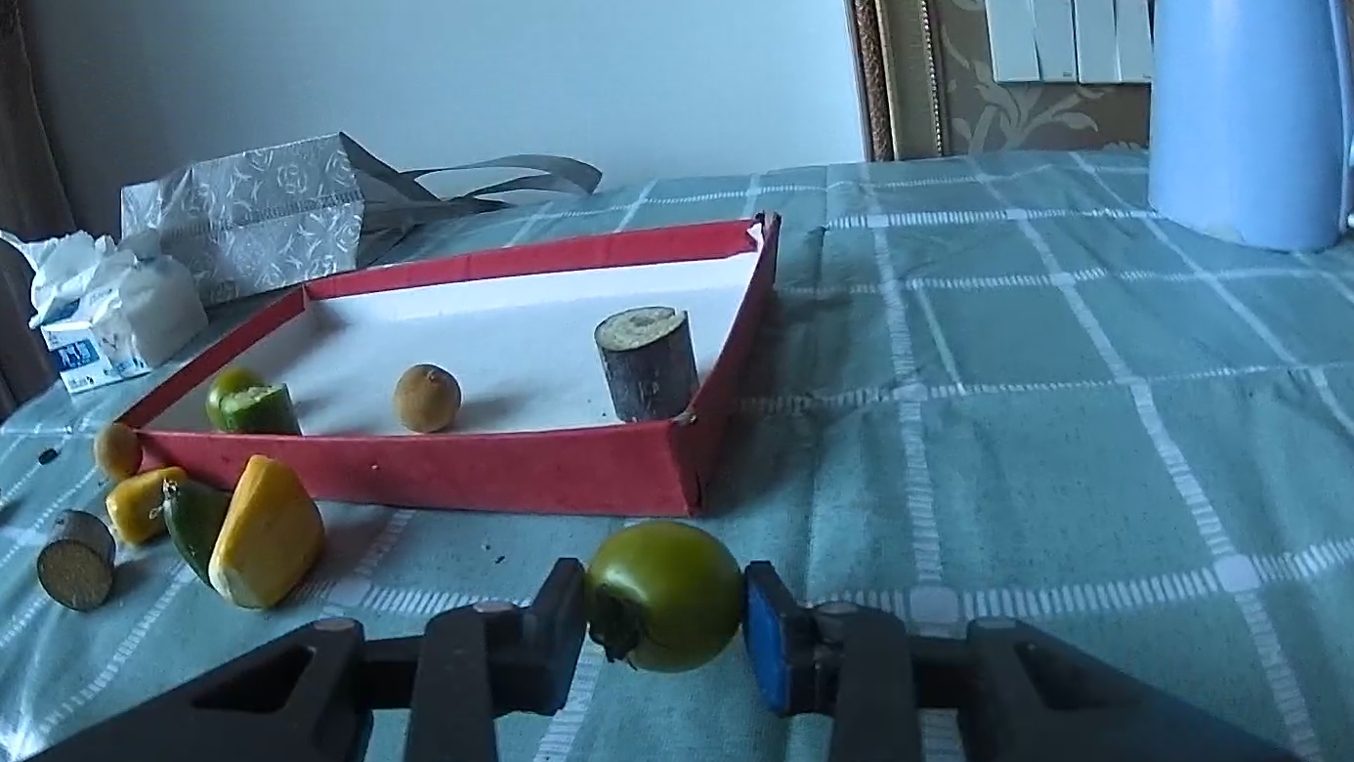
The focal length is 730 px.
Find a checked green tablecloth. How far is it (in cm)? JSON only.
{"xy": [1125, 461], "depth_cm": 20.0}
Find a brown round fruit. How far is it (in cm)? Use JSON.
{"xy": [429, 397], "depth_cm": 28.4}
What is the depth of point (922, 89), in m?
0.59
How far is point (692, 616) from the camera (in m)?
0.12
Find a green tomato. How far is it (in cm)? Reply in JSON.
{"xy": [665, 595], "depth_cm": 12.5}
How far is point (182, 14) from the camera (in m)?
0.75
